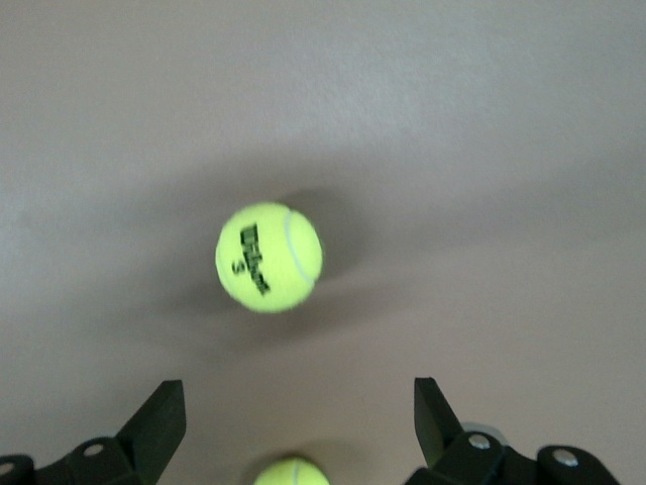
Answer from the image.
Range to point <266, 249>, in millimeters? Around 237 millimeters.
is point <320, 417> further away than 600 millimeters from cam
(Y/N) N
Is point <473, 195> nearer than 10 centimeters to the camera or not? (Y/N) N
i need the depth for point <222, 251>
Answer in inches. 9.7 inches.
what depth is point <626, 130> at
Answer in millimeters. The depth is 274 millimeters.
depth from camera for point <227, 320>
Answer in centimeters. Approximately 30.1 centimeters.
